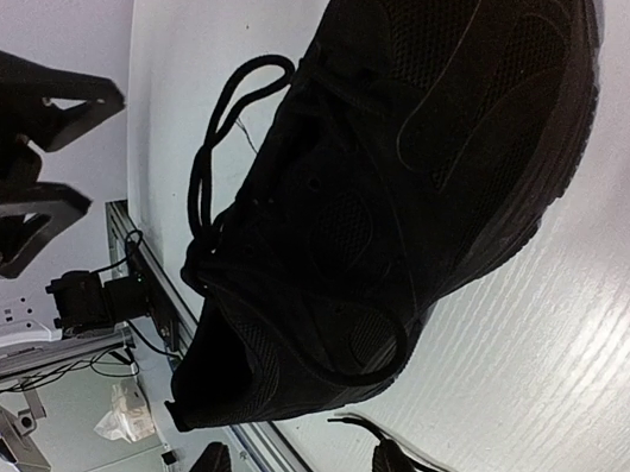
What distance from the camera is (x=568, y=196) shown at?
13.5 cm

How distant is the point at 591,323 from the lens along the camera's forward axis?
0.441 feet

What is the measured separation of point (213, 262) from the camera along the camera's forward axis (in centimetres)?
13.2

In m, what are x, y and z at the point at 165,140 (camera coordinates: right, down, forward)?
(-0.172, -0.111, 0.446)

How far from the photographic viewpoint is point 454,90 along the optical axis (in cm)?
10.4

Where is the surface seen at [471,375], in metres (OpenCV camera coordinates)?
(0.078, 0.068, 0.185)

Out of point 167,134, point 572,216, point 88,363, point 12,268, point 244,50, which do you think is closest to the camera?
point 572,216

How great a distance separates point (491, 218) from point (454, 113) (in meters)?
0.034

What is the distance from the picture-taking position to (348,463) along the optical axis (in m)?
0.280

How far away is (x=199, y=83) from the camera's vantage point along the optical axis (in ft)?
1.163

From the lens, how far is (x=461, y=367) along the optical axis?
189 millimetres

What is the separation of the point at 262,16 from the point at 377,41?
192 millimetres

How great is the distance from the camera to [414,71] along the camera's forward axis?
104mm

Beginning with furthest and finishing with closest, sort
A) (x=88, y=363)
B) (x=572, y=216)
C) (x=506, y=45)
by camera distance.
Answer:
(x=88, y=363)
(x=572, y=216)
(x=506, y=45)

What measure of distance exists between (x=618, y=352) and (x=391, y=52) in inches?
5.42

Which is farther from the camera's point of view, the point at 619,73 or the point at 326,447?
the point at 326,447

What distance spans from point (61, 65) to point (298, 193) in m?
0.554

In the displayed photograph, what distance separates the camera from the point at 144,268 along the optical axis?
1.840ft

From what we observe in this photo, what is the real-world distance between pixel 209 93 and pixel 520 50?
0.295 metres

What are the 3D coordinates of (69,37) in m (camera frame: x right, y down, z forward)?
(-0.343, -0.285, 0.461)

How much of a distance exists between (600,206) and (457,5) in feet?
0.292

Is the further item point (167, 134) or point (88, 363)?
point (88, 363)

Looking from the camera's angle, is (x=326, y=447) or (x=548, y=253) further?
(x=326, y=447)
